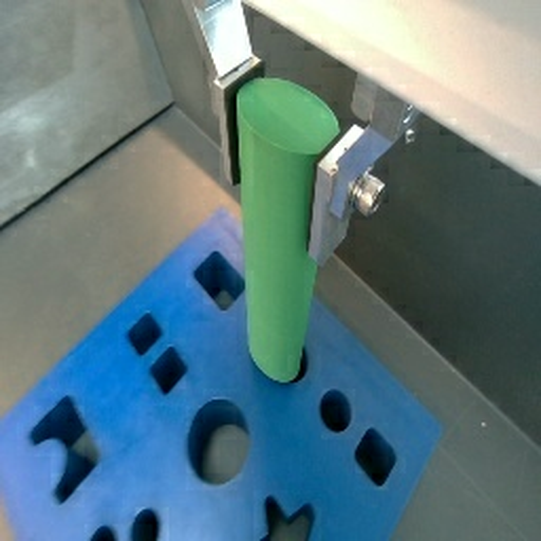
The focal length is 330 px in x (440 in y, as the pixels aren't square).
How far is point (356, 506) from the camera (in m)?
0.207
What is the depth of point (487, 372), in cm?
27.6
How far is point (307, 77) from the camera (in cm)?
29.9
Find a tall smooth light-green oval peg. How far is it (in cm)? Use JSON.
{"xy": [284, 127], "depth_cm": 11.4}
